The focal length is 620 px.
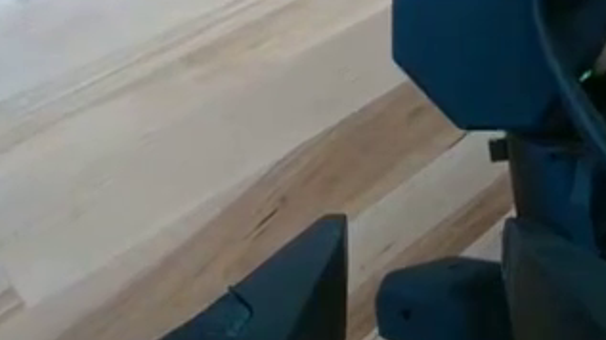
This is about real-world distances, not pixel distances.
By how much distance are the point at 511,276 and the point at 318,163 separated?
205 millimetres

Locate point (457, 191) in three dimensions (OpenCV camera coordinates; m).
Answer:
(0.079, 0.011, 0.308)

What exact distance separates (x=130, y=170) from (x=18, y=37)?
85mm

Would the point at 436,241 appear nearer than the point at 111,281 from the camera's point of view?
No

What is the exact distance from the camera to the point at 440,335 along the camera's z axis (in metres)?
0.24

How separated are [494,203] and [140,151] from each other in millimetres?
172

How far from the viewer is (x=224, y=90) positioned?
30.7cm

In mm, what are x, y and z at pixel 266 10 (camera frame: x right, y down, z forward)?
(-19, -86, 334)

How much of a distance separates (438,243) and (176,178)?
0.408ft

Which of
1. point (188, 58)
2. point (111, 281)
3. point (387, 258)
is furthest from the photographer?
point (188, 58)

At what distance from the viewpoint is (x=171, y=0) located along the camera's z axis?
1.066ft

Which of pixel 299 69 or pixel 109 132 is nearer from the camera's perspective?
pixel 109 132

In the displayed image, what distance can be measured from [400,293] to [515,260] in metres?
0.17

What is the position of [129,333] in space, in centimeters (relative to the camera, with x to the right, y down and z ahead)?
(-6.6, 6.3, 25.1)

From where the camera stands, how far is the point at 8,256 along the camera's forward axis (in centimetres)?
25.6

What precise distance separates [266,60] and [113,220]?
0.361 feet

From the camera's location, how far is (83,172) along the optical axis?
10.88 inches

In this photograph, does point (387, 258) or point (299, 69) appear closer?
point (387, 258)

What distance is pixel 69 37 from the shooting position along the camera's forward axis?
0.997ft

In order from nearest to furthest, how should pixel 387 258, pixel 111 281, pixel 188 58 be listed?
pixel 111 281
pixel 387 258
pixel 188 58

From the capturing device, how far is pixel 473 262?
0.27 m

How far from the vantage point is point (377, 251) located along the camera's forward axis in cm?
28.6

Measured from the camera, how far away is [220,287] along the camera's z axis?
26.5 centimetres
